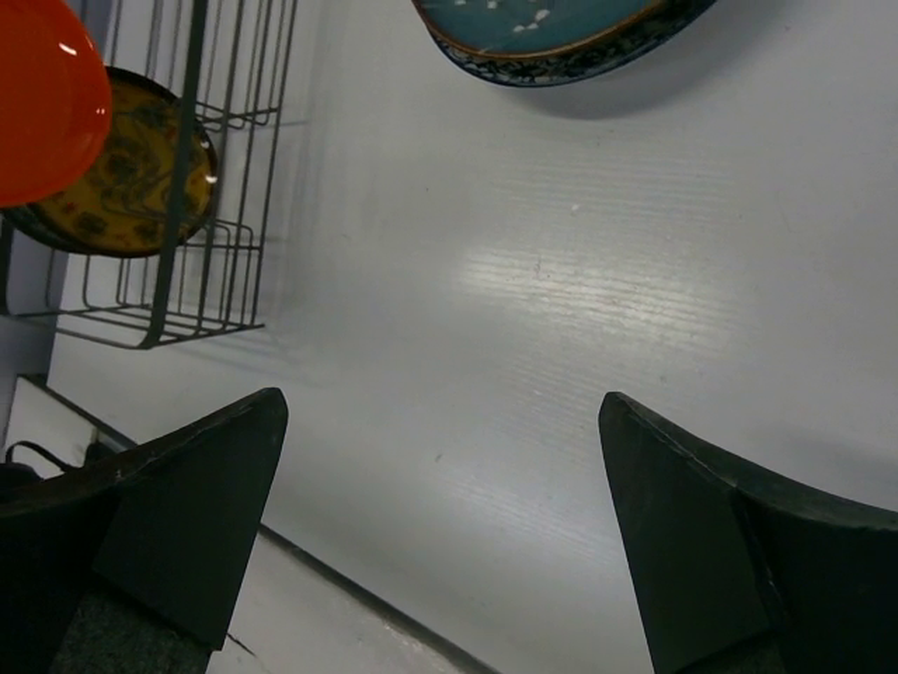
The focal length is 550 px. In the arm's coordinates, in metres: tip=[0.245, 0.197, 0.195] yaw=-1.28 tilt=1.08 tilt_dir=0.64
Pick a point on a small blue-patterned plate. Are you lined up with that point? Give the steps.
Small blue-patterned plate: at (597, 56)
Spot straight below the gripper: (631, 398)
Gap right in the image ~ 0.005 m (measured in the arm's xy plane; from this camera angle, the point appears left of the landing spot)
Gap up in the image ~ 0.164 m
Image right, in the arm's axes = (cos(yaw), sin(yaw)) = (cos(-1.28), sin(-1.28)) = (0.287, -0.958)
Image up, in the arm's axes = (-sin(yaw), cos(yaw)) = (0.958, 0.287)
Move = gap right * image right + gap up * image up = 0.005 * (0.287, -0.958) + 0.164 * (0.958, 0.287) = (0.159, 0.042) m
New position = tip + move = (0.245, 0.197) + (0.159, 0.042) = (0.404, 0.239) m
Distance to move = sqrt(0.159**2 + 0.042**2) = 0.164 m
Lined up (within 0.02 m)? 0.164 >= 0.02, so no
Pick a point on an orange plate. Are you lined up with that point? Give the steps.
Orange plate: at (54, 84)
Spot straight below the gripper: (631, 398)
Gap right in the image ~ -0.328 m
Gap up in the image ~ 0.206 m
Image right, in the arm's axes = (cos(yaw), sin(yaw)) = (cos(-1.28), sin(-1.28)) = (0.287, -0.958)
Image up, in the arm's axes = (-sin(yaw), cos(yaw)) = (0.958, 0.287)
Move = gap right * image right + gap up * image up = -0.328 * (0.287, -0.958) + 0.206 * (0.958, 0.287) = (0.103, 0.373) m
New position = tip + move = (0.245, 0.197) + (0.103, 0.373) = (0.348, 0.570) m
Distance to move = sqrt(0.103**2 + 0.373**2) = 0.387 m
Lined up (within 0.02 m)? 0.387 >= 0.02, so no
